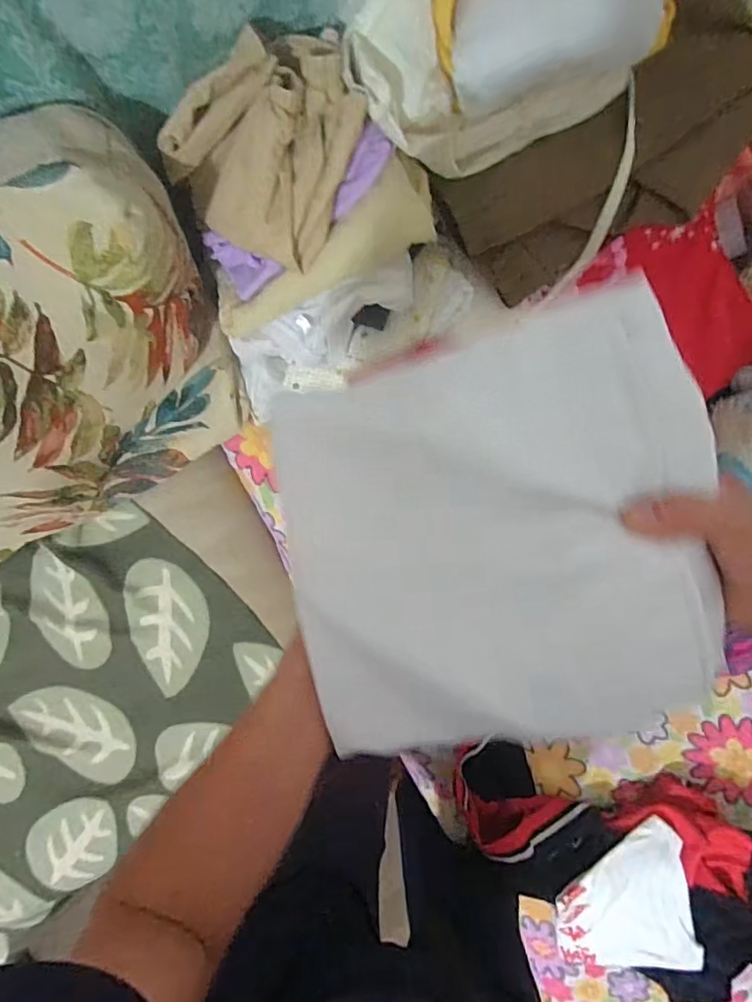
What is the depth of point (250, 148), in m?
0.456
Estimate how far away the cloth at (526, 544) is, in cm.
28.8
